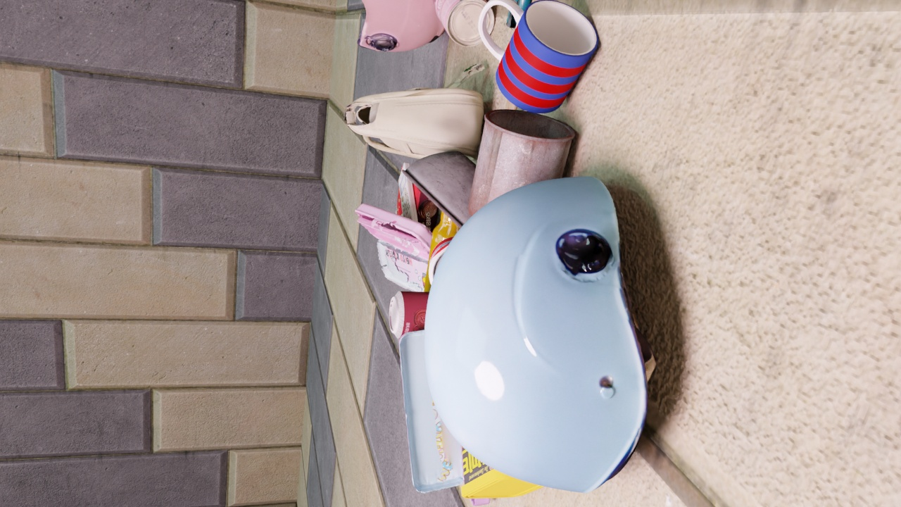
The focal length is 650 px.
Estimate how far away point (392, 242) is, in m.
1.021
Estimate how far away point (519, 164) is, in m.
0.620
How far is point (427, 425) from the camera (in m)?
0.759
